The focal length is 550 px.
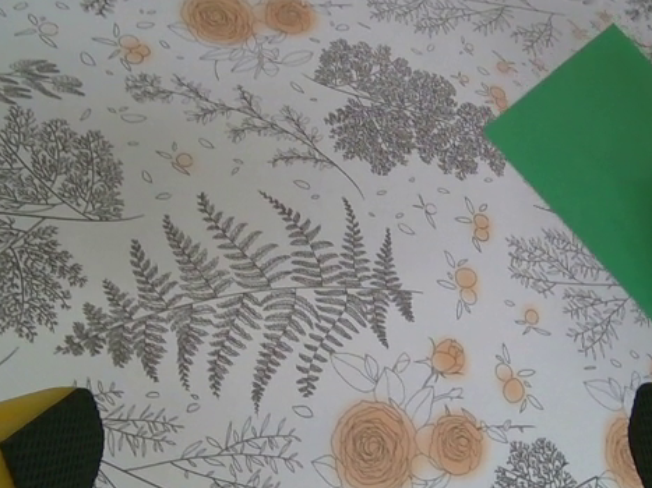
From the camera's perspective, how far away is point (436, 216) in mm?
297

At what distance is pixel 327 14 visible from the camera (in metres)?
0.324

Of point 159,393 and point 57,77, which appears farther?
point 57,77

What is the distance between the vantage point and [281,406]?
241mm

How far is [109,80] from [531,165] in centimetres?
24.6

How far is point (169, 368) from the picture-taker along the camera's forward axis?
23.3 cm

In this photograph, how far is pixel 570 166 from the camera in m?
0.341

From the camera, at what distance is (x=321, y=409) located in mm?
245

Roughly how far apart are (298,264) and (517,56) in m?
0.224

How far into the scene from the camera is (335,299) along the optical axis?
0.868 ft

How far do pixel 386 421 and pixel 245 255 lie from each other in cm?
10.0

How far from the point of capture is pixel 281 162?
0.923 feet

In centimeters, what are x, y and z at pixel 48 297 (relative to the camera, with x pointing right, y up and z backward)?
(-11.3, -2.2, -22.9)

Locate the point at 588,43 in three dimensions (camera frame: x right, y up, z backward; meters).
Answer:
(0.196, 0.149, -0.385)

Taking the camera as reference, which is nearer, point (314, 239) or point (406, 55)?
point (314, 239)

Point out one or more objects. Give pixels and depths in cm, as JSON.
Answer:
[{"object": "paper", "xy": [630, 173], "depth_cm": 35.4}]

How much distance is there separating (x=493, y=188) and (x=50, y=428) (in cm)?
27.7

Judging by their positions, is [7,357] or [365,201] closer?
[7,357]
